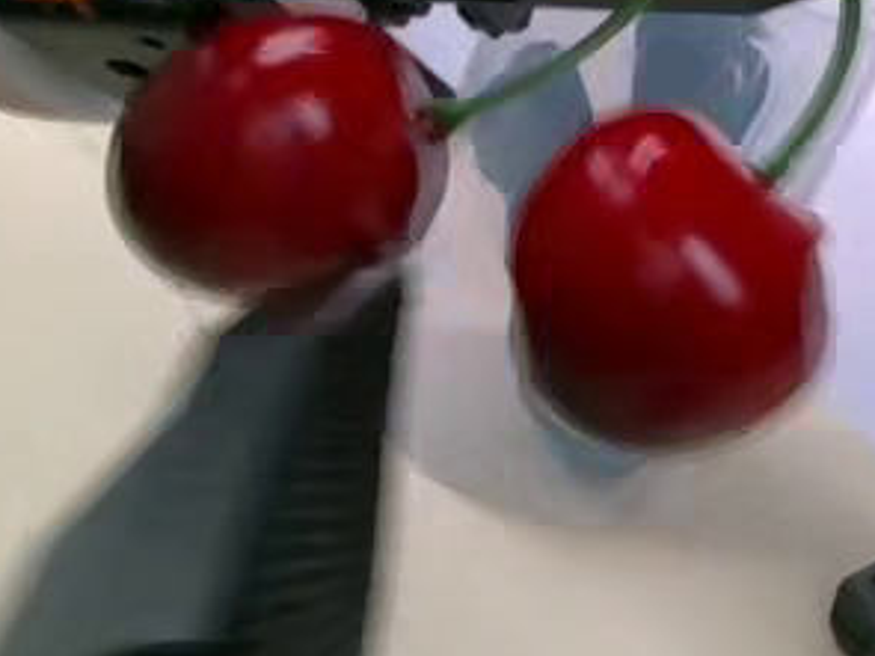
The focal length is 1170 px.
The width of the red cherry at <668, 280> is 1 in.
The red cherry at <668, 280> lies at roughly 4 in from the camera.
